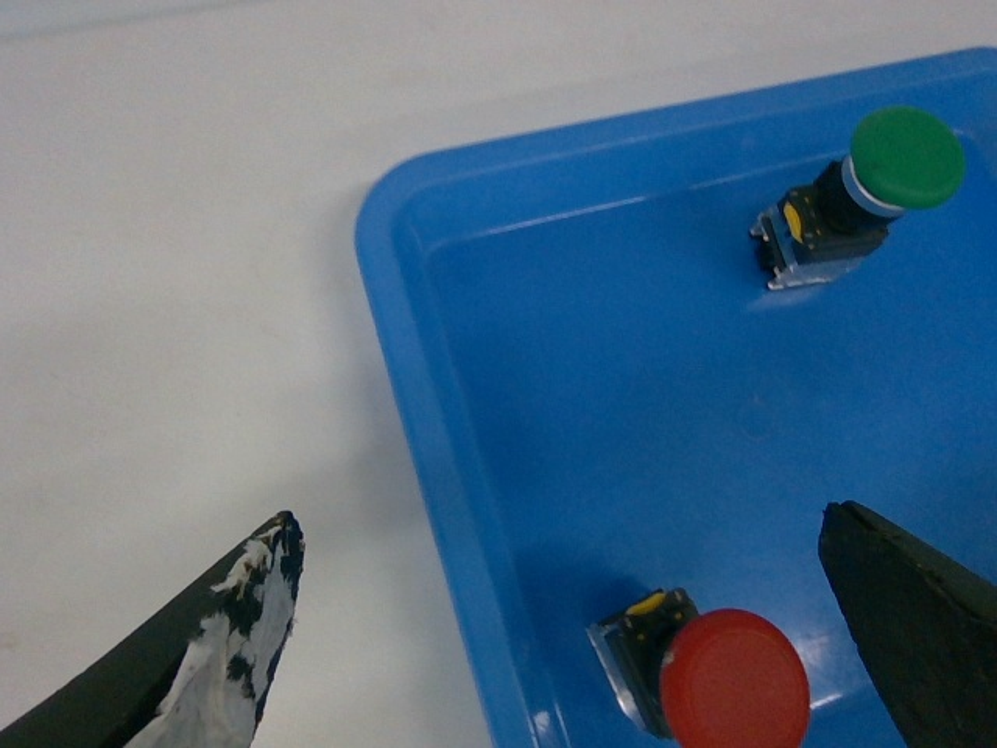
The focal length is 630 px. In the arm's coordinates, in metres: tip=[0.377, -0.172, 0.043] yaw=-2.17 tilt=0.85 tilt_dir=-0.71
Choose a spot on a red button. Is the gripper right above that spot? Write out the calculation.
Red button: pixel (734, 680)
Where the gripper would land: (499, 565)
Gap right in the picture ~ 0.052 m
Gap up in the picture ~ -0.030 m
Picture right, in the arm's axes = (cos(yaw), sin(yaw)) = (cos(-2.17), sin(-2.17)) = (-0.564, -0.826)
Picture up, in the arm's axes = (-sin(yaw), cos(yaw)) = (0.826, -0.564)
Move = gap right * picture right + gap up * picture up = 0.052 * (-0.564, -0.826) + (-0.030) * (0.826, -0.564) = (-0.054, -0.026) m
Target = tip + move = (0.377, -0.172) + (-0.054, -0.026) = (0.323, -0.198) m
Distance to move = sqrt((-0.054)**2 + (-0.026)**2) = 0.060 m
Lined up (within 0.02 m)? 0.060 >= 0.02, so no
